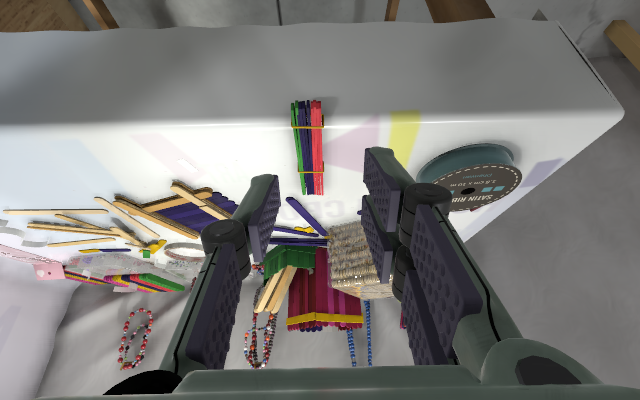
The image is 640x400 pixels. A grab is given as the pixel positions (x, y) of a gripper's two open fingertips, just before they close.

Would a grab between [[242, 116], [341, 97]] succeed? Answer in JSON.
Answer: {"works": false, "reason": "off_balance"}

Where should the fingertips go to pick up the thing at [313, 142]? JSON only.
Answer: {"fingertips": [[285, 153], [335, 152]]}

